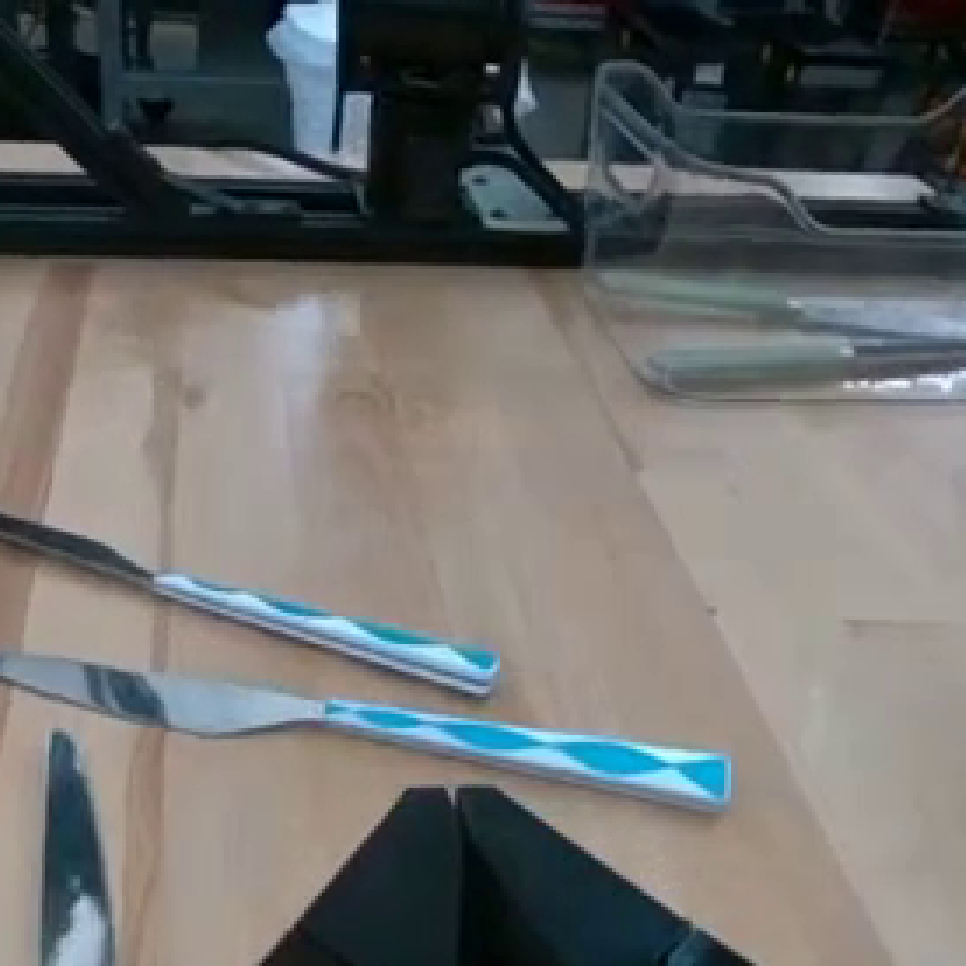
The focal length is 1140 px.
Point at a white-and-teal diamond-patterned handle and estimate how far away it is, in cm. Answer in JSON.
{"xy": [460, 666], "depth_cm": 35.4}
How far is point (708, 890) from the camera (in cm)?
30.4
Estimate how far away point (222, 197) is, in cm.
61.4
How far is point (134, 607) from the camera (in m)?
0.380
